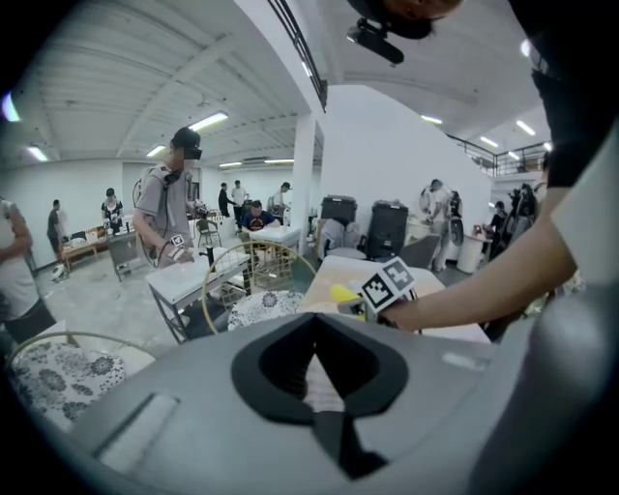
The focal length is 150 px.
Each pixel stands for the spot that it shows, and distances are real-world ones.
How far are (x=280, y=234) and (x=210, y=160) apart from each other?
4812 mm

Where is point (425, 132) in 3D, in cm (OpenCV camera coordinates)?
(231.4, -215.9, 205.9)

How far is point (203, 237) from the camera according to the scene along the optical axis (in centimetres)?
307.0

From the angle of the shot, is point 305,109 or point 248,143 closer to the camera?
point 305,109

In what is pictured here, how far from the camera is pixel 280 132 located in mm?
2976

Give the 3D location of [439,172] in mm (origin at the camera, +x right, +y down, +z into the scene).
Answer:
(2609, -1359, 2193)

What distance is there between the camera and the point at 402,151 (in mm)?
2294

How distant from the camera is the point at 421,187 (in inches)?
93.60

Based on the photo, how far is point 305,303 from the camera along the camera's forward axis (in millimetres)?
445

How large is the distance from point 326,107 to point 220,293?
3.710 m

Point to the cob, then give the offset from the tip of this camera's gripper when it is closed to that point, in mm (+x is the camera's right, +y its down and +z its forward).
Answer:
[343,294], offset (86, 100, 277)

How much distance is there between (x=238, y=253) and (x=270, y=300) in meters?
0.663

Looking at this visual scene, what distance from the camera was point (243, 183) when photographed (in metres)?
4.988

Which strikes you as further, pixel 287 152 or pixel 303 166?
pixel 287 152

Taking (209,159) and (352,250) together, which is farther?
(209,159)

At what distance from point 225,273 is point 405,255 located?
4.590ft

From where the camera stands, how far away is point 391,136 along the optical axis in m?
2.277

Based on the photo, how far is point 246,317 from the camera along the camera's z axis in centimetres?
53.9
